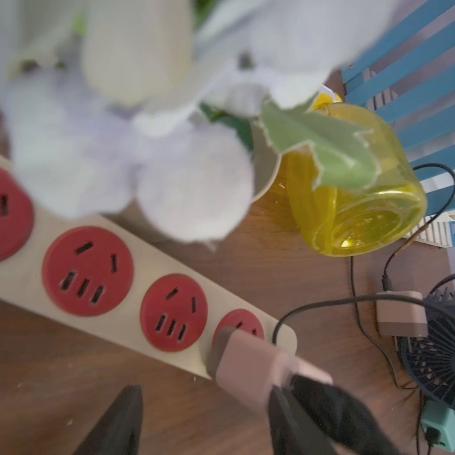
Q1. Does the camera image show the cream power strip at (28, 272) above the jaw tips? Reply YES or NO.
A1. YES.

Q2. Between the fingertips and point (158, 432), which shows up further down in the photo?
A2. Point (158, 432).

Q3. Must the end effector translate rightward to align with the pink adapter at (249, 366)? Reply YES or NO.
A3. YES.

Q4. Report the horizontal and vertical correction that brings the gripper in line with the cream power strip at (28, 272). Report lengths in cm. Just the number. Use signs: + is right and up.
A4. -7.5, +2.7

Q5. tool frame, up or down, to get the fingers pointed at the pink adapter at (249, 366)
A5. down

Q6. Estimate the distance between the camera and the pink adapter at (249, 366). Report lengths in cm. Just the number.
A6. 12.7

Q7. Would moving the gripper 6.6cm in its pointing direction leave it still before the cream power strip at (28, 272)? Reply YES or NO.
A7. NO.

